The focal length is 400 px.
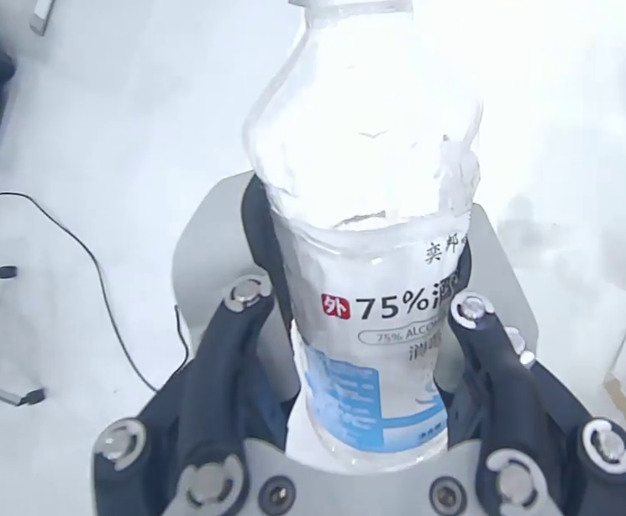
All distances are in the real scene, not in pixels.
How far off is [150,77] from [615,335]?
4.738 ft

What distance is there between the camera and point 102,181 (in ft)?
4.712

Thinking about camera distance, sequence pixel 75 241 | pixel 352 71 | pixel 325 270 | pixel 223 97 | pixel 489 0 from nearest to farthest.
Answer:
1. pixel 352 71
2. pixel 325 270
3. pixel 489 0
4. pixel 223 97
5. pixel 75 241

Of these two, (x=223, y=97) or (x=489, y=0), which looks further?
(x=223, y=97)

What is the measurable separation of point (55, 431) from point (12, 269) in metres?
0.623

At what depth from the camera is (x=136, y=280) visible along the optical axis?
4.591 feet

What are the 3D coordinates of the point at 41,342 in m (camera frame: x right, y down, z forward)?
(-0.989, 0.306, 1.603)

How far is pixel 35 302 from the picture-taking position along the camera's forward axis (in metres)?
1.604

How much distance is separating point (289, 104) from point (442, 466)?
2.98 inches

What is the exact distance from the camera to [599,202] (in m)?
0.333

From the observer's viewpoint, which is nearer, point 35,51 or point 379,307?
point 379,307

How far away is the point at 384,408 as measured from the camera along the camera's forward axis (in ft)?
0.414

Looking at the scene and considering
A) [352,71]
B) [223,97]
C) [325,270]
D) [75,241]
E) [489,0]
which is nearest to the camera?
[352,71]

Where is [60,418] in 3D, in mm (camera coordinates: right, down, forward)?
(-905, 571, 1587)

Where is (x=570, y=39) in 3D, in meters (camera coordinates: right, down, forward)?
(0.242, -0.205, 0.328)

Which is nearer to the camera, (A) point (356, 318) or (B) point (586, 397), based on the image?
(A) point (356, 318)

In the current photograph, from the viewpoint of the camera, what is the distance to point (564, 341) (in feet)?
1.178

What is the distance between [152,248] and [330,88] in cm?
138.4

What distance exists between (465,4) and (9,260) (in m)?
1.857

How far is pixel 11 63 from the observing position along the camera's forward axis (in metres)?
1.577

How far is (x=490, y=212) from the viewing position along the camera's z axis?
14.80 inches

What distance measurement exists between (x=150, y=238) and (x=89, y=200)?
11.87 inches

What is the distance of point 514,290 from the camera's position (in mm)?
97
